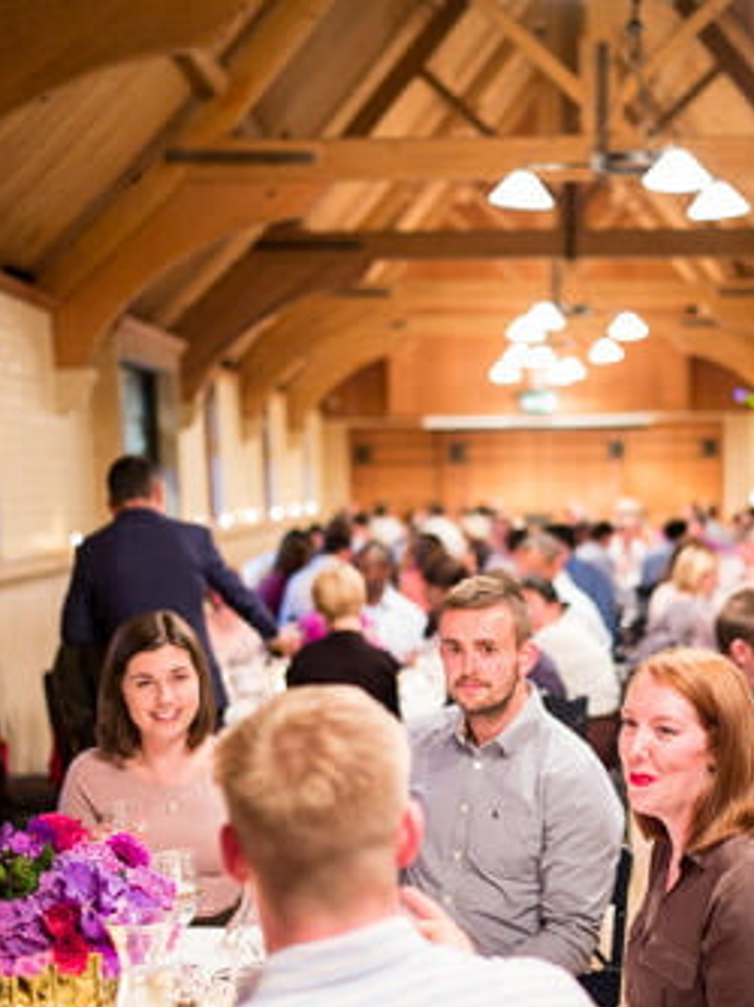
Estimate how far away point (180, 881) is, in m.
2.398
